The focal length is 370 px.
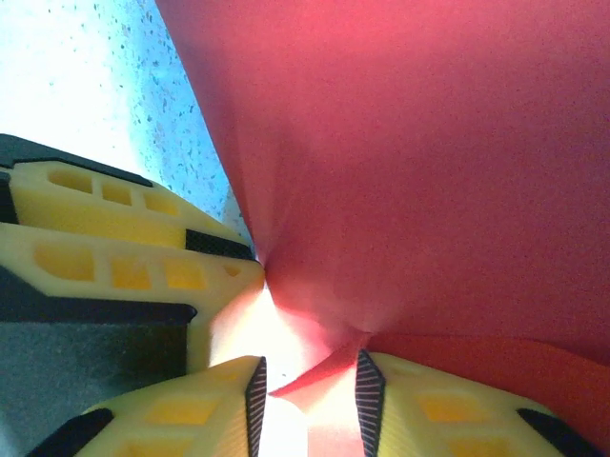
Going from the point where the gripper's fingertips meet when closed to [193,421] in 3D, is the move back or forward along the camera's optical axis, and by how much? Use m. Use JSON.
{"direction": "back", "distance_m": 0.032}

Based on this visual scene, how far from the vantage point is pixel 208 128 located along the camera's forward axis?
0.115m

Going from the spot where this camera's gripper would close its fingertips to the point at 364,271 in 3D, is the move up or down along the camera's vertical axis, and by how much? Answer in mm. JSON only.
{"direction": "up", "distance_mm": 25}

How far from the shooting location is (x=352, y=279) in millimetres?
90

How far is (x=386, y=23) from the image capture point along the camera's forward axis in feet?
0.225

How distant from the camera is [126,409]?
0.063m

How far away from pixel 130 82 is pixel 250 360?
11.8 centimetres

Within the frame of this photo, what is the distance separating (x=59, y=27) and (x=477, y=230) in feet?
0.695

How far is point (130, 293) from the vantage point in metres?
0.069

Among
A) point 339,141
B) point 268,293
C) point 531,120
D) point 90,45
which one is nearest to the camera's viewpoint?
point 531,120

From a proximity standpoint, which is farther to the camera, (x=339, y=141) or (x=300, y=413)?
(x=300, y=413)

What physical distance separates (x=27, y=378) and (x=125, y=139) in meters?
0.122

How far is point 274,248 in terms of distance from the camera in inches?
4.22

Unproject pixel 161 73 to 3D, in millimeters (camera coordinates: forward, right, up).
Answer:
(126, -49, 54)

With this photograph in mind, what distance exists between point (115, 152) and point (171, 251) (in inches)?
4.18

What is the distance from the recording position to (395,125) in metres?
0.073

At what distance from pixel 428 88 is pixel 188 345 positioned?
2.58 inches

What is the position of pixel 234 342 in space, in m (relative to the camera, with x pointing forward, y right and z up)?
(0.094, -0.018, -0.028)

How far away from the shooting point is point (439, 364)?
0.255 feet

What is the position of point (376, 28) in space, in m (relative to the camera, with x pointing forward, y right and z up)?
(0.070, 0.013, 0.039)

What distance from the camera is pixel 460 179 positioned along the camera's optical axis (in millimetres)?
66

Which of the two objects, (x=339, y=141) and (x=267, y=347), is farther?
(x=267, y=347)

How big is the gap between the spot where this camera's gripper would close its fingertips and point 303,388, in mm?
24

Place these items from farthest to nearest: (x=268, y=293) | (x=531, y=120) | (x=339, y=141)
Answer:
(x=268, y=293) → (x=339, y=141) → (x=531, y=120)

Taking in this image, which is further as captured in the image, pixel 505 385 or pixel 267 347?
pixel 267 347

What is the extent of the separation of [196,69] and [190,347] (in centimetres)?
8.2

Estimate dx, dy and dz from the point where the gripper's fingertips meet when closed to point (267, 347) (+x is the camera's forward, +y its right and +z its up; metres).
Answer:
(0.029, -0.014, -0.003)
